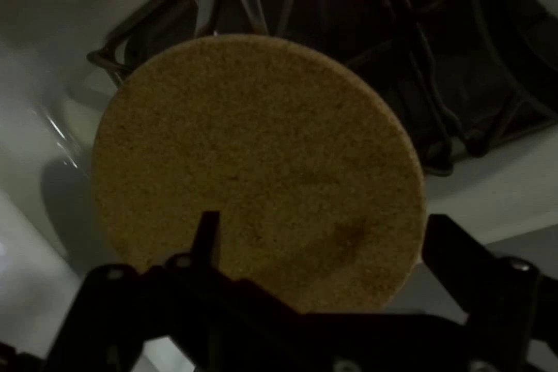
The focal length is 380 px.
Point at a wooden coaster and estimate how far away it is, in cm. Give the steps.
Position in the image: (249, 132)
Edges: (100, 127), (424, 208)
Size in the image = √((424 - 100)² + (208 - 127)²) = 334 px
Real size ≈ 17.0 cm
Depth = focal length × real size / size in the image = 380 × 17.0 / 334 = 19.3 cm
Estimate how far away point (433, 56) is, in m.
0.253
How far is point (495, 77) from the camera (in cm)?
25.1
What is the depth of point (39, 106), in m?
0.345
